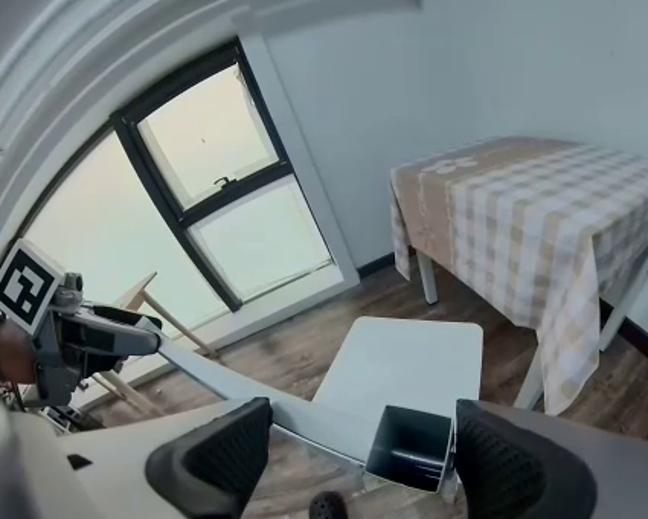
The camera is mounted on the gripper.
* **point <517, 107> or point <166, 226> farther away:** Point <166, 226>
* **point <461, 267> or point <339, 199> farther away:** Point <339, 199>
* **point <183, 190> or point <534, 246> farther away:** Point <183, 190>
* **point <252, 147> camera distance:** 1.51 m
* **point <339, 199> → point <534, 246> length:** 1.18 m
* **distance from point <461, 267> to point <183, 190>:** 1.75 m
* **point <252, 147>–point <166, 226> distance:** 0.82 m
